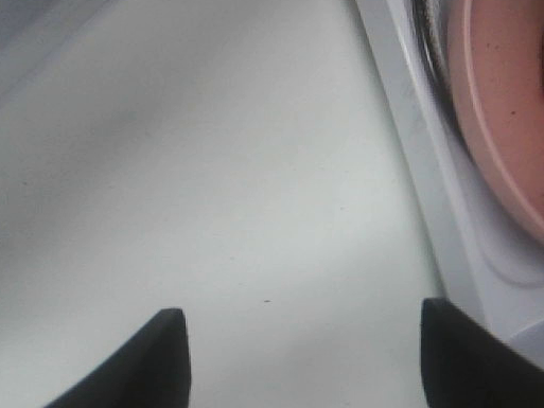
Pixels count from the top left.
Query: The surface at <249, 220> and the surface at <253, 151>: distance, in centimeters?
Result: Around 3.6 centimeters.
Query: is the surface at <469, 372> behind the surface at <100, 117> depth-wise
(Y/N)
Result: N.
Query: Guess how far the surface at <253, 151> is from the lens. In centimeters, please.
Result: Around 27.1 centimeters.
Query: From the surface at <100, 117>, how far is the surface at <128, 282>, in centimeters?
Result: Around 7.9 centimeters.
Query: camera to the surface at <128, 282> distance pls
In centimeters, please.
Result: Around 25.3 centimeters.
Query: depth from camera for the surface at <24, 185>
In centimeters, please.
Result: Around 24.4 centimeters.
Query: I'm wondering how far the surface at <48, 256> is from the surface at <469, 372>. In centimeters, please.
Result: Around 20.4 centimeters.
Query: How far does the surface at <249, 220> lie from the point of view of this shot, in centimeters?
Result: Around 26.9 centimeters.
